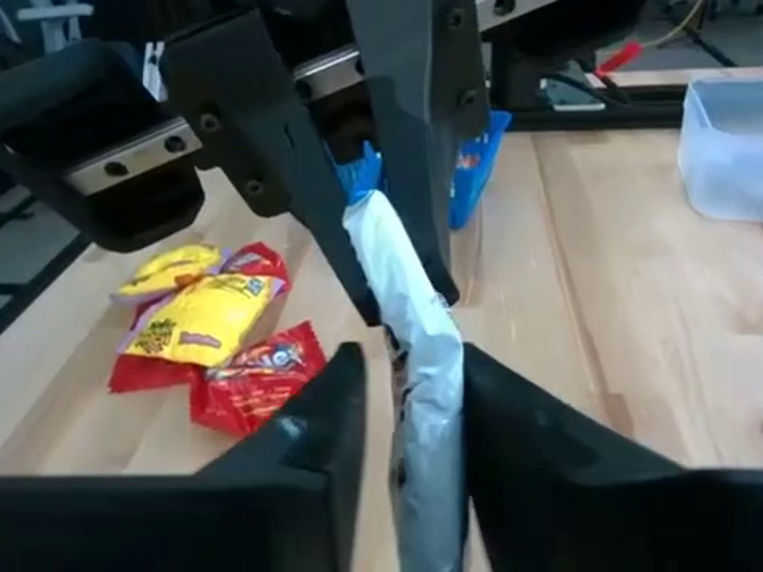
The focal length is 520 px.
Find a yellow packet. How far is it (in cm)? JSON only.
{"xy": [189, 331], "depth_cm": 28.9}
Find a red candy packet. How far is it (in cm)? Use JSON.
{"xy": [247, 388], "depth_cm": 26.5}
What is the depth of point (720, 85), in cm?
42.4
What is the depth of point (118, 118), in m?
0.150
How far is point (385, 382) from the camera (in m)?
0.284
